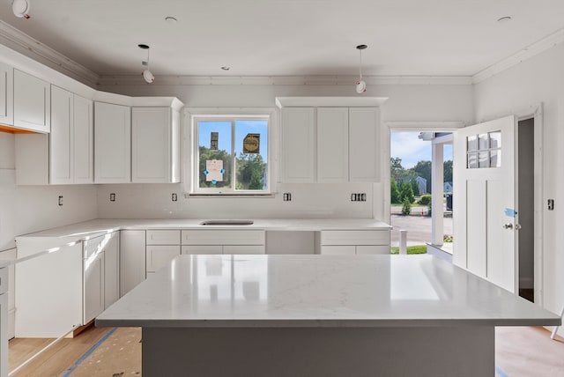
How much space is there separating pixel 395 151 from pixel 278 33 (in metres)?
5.96

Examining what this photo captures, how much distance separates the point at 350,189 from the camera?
4.08 metres

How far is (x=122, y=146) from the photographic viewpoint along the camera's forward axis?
3627 mm

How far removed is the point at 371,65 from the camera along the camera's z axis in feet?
12.1

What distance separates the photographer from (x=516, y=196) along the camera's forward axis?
3164mm

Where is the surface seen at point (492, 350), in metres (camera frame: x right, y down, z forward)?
(0.78, 0.60, 1.21)

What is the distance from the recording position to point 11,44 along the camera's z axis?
2.84m

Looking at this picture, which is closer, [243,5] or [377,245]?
[243,5]

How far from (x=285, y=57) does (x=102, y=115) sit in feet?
6.70

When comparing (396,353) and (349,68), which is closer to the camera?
(396,353)

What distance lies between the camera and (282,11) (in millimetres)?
2510

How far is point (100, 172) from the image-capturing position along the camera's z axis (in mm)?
3496

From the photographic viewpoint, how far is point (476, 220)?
373 cm

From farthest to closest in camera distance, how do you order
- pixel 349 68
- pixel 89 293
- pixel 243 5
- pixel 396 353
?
pixel 349 68 → pixel 89 293 → pixel 243 5 → pixel 396 353

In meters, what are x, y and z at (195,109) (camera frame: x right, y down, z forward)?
(-1.07, -0.97, 4.05)

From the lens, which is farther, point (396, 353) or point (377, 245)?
point (377, 245)

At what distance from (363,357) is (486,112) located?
3714 millimetres

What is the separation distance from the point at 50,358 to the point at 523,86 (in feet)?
16.1

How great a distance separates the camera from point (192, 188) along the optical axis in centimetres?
412

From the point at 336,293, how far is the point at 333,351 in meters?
0.20

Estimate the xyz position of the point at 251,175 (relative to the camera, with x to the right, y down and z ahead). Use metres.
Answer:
(-0.39, -0.16, 4.19)

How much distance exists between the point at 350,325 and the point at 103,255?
293 centimetres

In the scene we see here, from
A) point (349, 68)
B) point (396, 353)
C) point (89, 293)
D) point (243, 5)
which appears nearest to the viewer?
point (396, 353)
